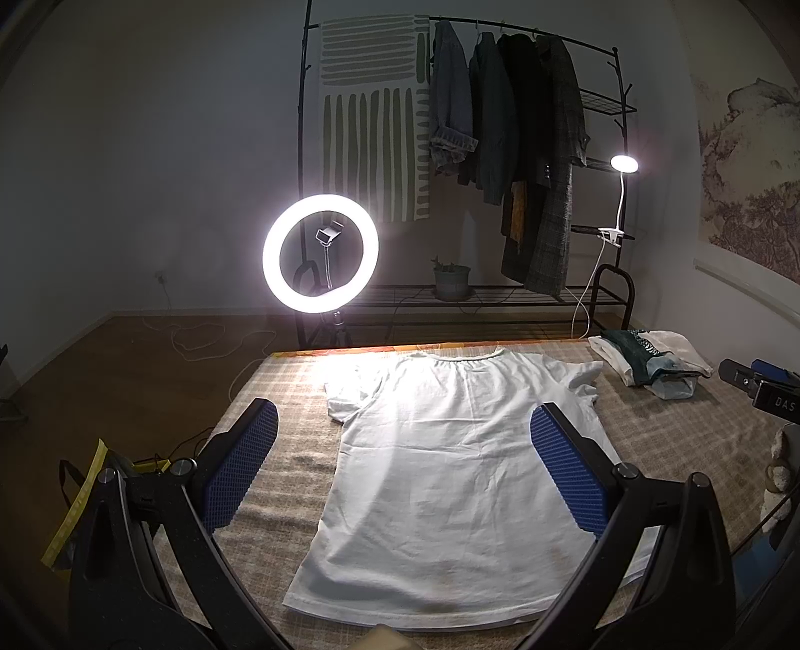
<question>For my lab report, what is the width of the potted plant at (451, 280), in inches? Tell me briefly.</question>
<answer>The width across the potted plant at (451, 280) works out to 5 inches.</answer>
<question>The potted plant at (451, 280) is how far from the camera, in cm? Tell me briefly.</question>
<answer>In this image, the depth of the potted plant at (451, 280) is roughly 118 centimetres.</answer>
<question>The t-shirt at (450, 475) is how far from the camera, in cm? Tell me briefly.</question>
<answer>The t-shirt at (450, 475) sits 35 centimetres from the camera.</answer>
